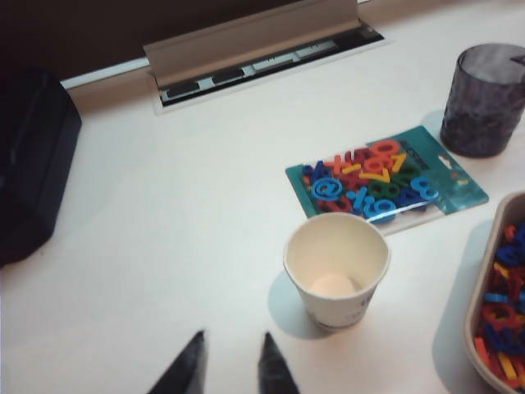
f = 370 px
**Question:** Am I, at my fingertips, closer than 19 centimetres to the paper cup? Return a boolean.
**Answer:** false

